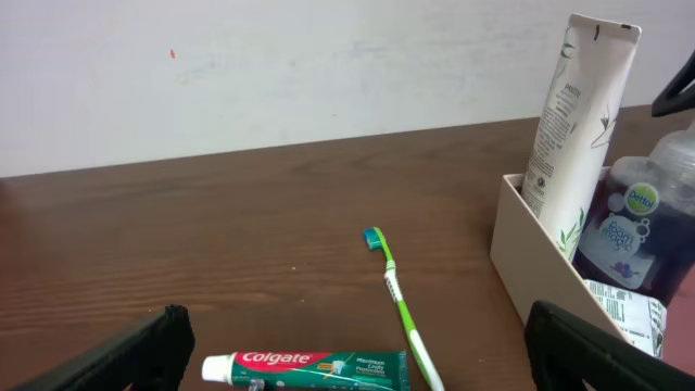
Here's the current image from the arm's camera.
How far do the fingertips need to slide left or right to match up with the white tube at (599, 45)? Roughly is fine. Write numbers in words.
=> right six inches
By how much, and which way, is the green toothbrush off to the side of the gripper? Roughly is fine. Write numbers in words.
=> right one inch
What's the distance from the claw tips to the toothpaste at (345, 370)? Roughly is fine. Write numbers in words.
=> seven inches
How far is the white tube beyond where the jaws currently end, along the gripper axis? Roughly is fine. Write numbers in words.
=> six inches
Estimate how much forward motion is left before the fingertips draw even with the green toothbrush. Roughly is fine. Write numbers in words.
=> ten inches
